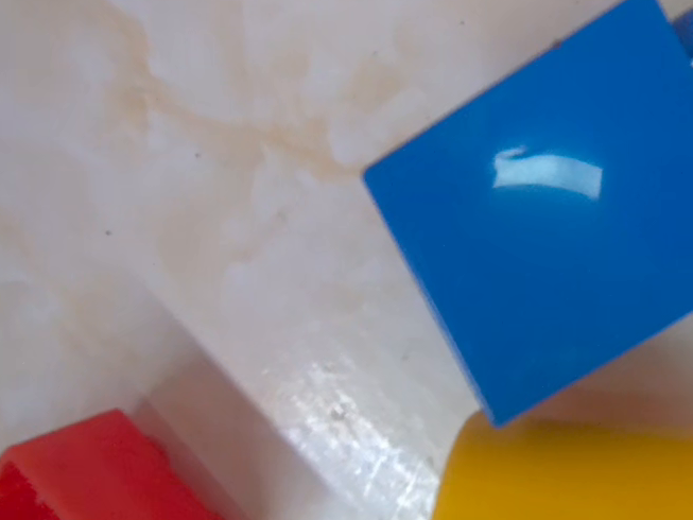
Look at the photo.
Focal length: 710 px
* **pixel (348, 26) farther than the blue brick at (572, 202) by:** 0.044m
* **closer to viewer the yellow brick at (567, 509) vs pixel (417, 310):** The yellow brick at (567, 509)
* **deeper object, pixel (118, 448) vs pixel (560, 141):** Pixel (118, 448)
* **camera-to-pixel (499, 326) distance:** 0.081m
